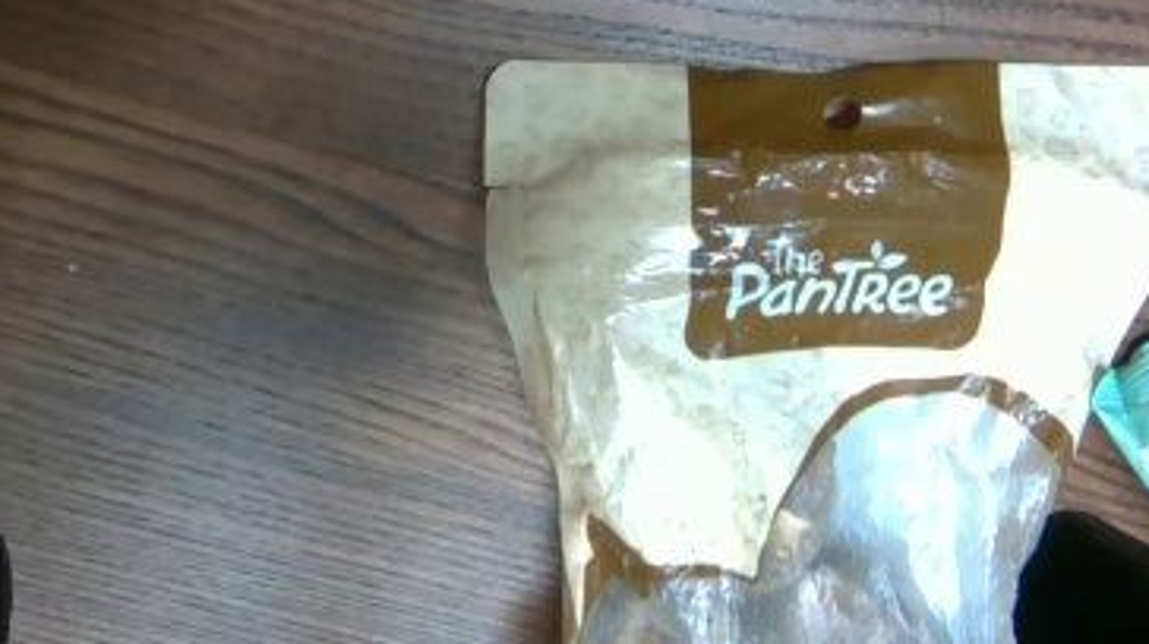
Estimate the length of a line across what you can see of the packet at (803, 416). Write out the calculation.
Physical size ≈ 12.9 cm
Endpoints: (538, 416), (1084, 416)
Size in pixels = 1084 − 538 = 546 px
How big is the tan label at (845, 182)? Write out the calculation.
Physical size ≈ 5.9 cm
Endpoints: (842, 73), (850, 344)
Size in pixels = √((850 − 842)² + (344 − 73)²) = 271 px
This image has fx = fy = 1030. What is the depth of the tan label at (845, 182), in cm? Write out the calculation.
Depth = focal length × physical size / size in pixels = 1030 × 5.9 / 271 = 22.4 cm
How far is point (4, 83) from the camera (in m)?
0.22
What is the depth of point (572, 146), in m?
0.22
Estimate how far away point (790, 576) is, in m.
0.23
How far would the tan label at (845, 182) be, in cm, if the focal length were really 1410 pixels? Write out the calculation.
Depth = focal length × physical size / size in pixels = 1410 × 5.9 / 271 = 30.7 cm
